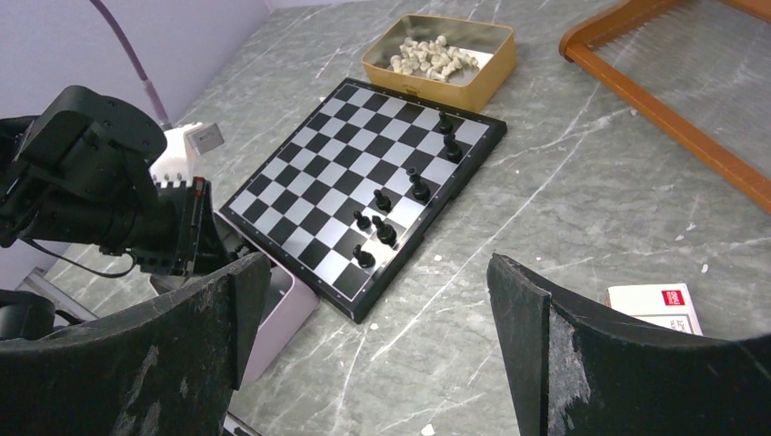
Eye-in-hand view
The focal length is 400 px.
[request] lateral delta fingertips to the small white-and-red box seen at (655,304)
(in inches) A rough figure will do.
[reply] In the left-right direction, the small white-and-red box seen at (655,304) is displaced from the claw by 8 in right.
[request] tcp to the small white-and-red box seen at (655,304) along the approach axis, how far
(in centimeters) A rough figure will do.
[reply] Projected onto the approach axis, the distance from the fingertips to the small white-and-red box seen at (655,304) comes to 5 cm.
